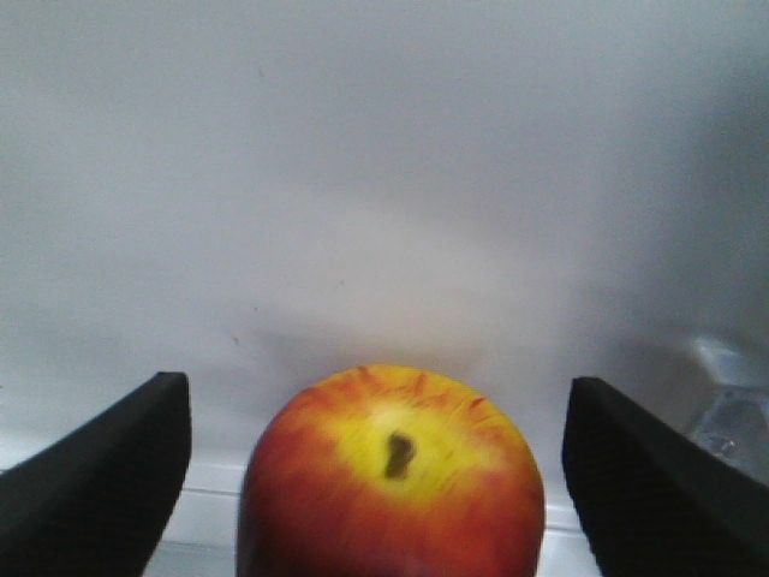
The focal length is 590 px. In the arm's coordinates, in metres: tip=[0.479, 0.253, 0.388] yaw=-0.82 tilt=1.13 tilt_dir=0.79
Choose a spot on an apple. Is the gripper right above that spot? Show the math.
Apple: pixel (391, 481)
Where the gripper would land: (387, 449)
Gap right in the image ≈ 0.000 m
Gap up in the image ≈ -0.008 m
Image right, in the arm's axes = (cos(yaw), sin(yaw)) = (cos(-0.82), sin(-0.82)) = (0.682, -0.731)
Image up, in the arm's axes = (-sin(yaw), cos(yaw)) = (0.731, 0.682)
Move = gap right × image right + gap up × image up = 0.000 × (0.682, -0.731) + (-0.008) × (0.731, 0.682) = (-0.006, -0.005) m
Target = tip + move = (0.479, 0.253) + (-0.006, -0.005) = (0.473, 0.248) m
Length of the move = √((-0.006)² + (-0.005)²) = 0.008 m
Lined up (within 0.02 m)? 0.008 < 0.02, so yes
